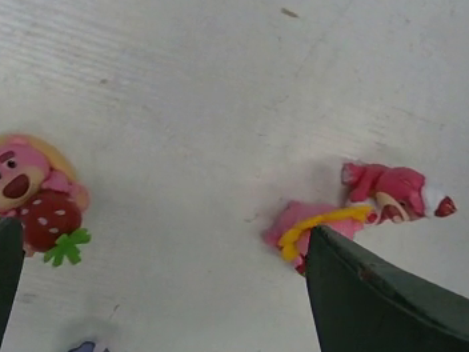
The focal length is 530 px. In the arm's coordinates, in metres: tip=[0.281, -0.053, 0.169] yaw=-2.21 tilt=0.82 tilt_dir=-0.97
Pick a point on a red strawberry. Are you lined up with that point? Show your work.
Red strawberry: at (51, 216)
Spot straight below the gripper: (82, 170)
Offset right in the picture ≈ -0.022 m
Offset up in the picture ≈ -0.015 m
Picture right, in the arm's axes = (cos(yaw), sin(yaw)) = (cos(-2.21), sin(-2.21)) = (-0.597, -0.803)
Picture up, in the arm's axes = (-sin(yaw), cos(yaw)) = (0.803, -0.597)
Move = offset right * picture right + offset up * picture up = -0.022 * (-0.597, -0.803) + (-0.015) * (0.803, -0.597) = (0.001, 0.027) m
Goal = tip + move = (0.281, -0.053) + (0.001, 0.027) = (0.282, -0.026) m
Length of the move = sqrt(0.001^2 + 0.027^2) = 0.027 m
Lined up (within 0.02 m)? 0.027 >= 0.02, so no
